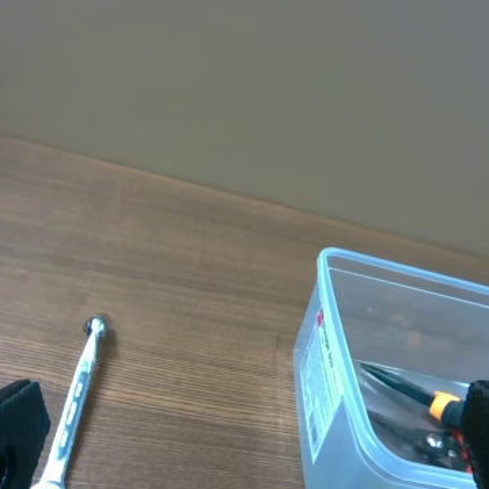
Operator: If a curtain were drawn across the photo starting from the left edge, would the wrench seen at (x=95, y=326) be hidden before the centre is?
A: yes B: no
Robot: A
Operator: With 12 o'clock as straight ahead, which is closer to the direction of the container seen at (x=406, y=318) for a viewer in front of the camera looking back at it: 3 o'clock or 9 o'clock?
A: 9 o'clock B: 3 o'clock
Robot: A
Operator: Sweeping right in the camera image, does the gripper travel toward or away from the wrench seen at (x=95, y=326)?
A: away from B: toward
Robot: A
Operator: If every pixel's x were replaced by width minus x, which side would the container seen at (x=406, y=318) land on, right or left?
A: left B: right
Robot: A
